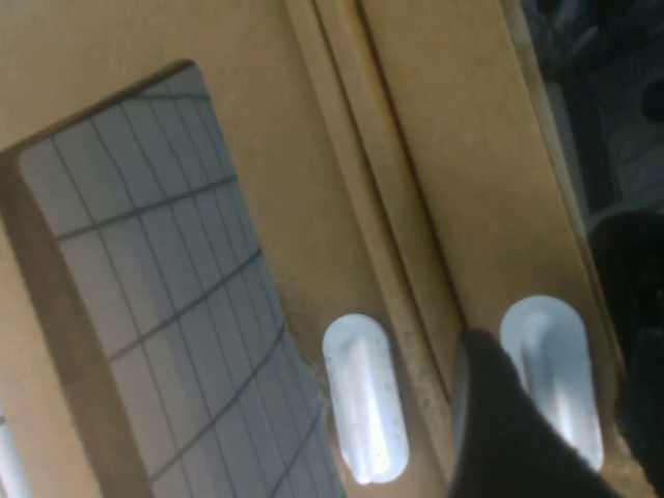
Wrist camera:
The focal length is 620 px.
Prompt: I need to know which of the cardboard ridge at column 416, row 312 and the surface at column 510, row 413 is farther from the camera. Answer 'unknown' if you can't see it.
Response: cardboard ridge at column 416, row 312

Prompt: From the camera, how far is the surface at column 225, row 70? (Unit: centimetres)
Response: 14.0

